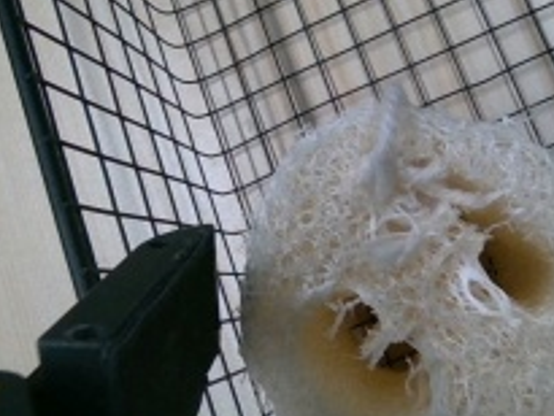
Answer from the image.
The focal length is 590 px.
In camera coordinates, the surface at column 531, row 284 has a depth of 86 mm.
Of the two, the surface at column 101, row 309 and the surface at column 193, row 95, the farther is the surface at column 193, row 95.
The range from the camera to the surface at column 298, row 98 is 186 mm.
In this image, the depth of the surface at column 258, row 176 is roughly 188 mm.
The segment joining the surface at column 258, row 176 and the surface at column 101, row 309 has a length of 116 mm.
